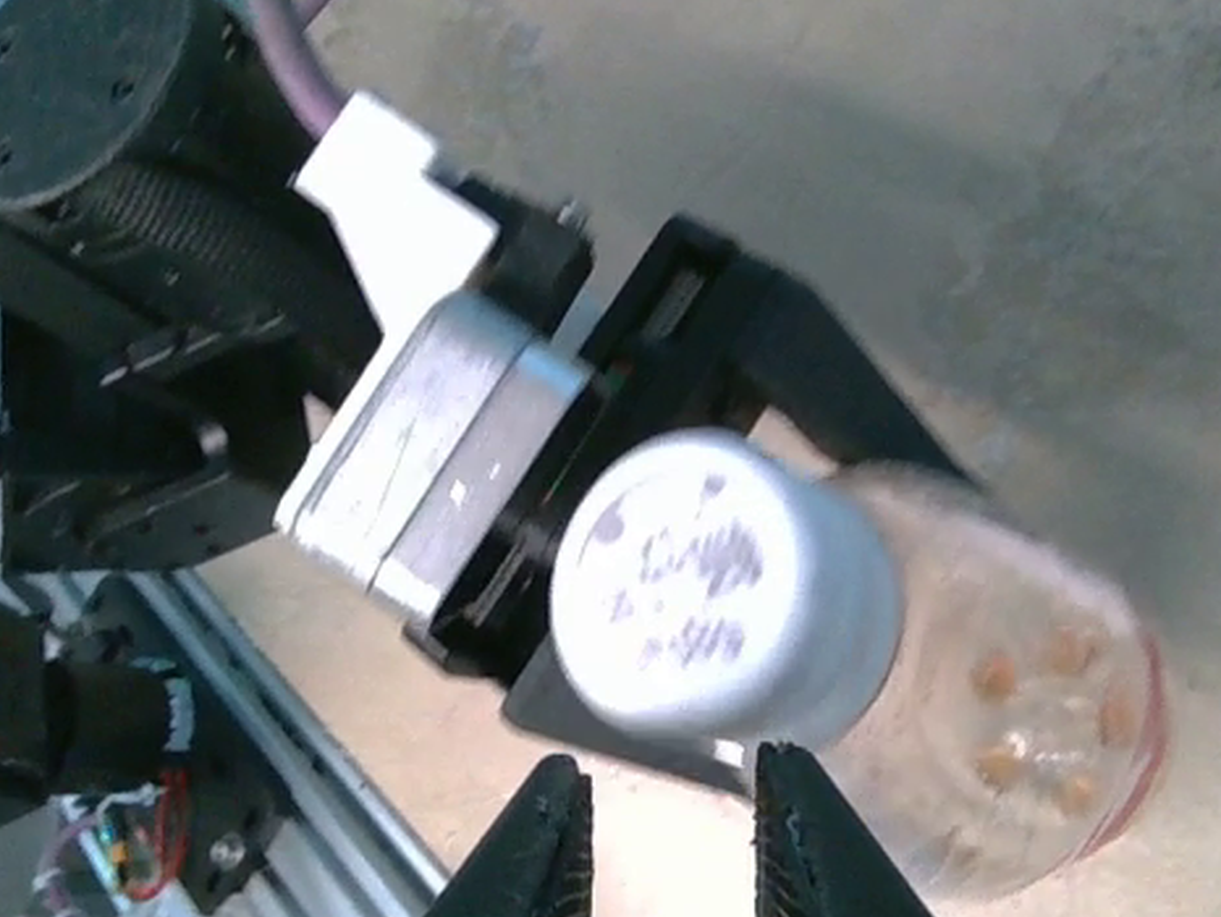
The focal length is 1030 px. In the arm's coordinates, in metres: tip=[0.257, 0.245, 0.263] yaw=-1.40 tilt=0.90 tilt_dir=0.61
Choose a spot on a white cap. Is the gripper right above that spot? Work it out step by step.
White cap: at (724, 582)
Spot straight below the gripper: (897, 791)
Error right in the picture ~ 0.008 m (as if seen from straight overhead; perspective puts the point's pixel left of the landing spot)
Error up in the picture ~ 0.019 m
Picture right, in the arm's axes = (cos(yaw), sin(yaw)) = (cos(-1.40), sin(-1.40)) = (0.170, -0.985)
Picture up, in the arm's axes = (-sin(yaw), cos(yaw)) = (0.985, 0.170)
Move = error right * picture right + error up * picture up = 0.008 * (0.170, -0.985) + 0.019 * (0.985, 0.170) = (0.020, -0.005) m
Goal = tip + move = (0.257, 0.245) + (0.020, -0.005) = (0.277, 0.240) m
Distance to move = sqrt(0.020**2 + (-0.005)**2) = 0.021 m
Lined up (within 0.02 m)? 0.021 >= 0.02, so no
